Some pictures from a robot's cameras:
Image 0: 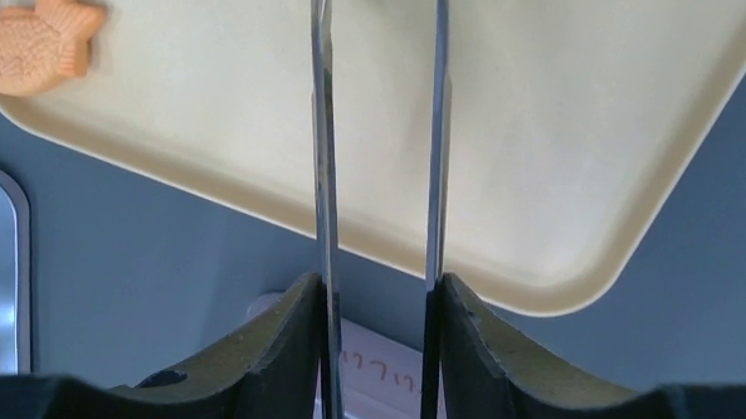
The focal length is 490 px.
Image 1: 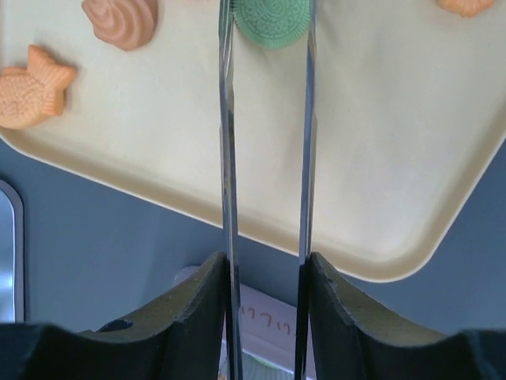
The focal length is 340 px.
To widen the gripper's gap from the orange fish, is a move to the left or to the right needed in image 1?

right

